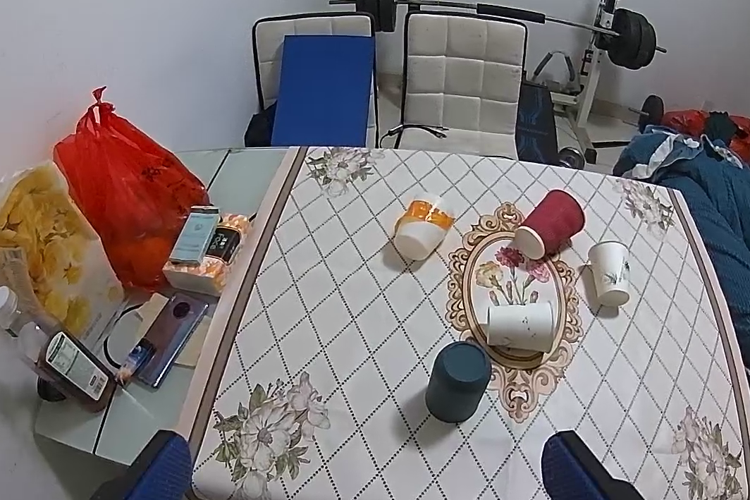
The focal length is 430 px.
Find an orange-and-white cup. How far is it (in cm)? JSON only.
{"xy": [423, 228], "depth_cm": 63.1}
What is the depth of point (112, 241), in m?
0.603
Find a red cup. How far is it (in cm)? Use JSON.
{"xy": [550, 223], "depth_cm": 62.7}
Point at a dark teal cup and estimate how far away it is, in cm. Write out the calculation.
Location: (457, 380)
Edges: (431, 370), (484, 393)
Apparent size = √((484 - 431)² + (393 - 370)²) = 58 px
Actual size ≈ 6.5 cm
Depth = focal length × actual size / apparent size = 430 × 6.5 / 58 = 48.2 cm
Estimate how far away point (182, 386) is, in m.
0.566
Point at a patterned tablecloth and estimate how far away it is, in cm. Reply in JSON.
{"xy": [347, 364], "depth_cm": 57.6}
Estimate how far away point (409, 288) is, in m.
0.643
